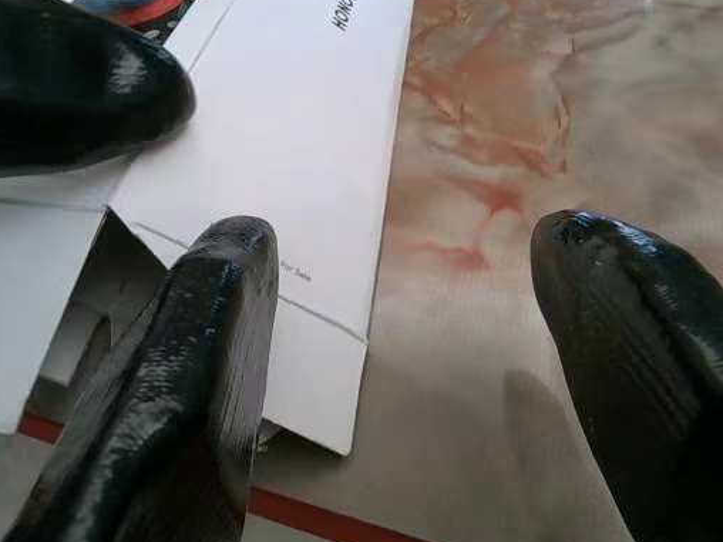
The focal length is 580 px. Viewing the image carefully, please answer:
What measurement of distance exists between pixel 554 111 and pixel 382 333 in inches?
3.63

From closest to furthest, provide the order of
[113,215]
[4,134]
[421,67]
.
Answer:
[4,134] < [113,215] < [421,67]

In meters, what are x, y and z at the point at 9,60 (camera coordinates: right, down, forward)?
(-0.057, -0.034, 0.091)

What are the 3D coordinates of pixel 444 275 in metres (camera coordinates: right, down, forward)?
(0.018, 0.001, 0.132)

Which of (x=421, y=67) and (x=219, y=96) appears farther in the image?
(x=421, y=67)

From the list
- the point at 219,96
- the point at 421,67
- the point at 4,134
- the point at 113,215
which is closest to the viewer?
the point at 4,134

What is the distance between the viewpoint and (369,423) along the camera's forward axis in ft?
0.357

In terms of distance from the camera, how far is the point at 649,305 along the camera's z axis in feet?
0.216

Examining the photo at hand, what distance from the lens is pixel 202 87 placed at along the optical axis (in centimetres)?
14.3

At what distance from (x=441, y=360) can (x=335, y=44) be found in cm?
11.5

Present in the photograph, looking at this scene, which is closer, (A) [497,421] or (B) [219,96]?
(A) [497,421]

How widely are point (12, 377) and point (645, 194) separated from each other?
0.140 meters

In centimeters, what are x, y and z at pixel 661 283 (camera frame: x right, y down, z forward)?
(3.4, 0.1, 6.7)

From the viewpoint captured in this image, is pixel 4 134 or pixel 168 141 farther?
pixel 168 141

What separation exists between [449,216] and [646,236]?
0.231 ft

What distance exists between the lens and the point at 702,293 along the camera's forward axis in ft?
0.216

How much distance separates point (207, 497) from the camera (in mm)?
61

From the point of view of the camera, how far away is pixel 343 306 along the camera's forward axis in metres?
0.124

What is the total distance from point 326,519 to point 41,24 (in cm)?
9.8

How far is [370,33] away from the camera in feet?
0.657

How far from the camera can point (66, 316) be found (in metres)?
0.115

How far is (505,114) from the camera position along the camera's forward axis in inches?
6.78

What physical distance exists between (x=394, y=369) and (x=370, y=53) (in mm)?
119
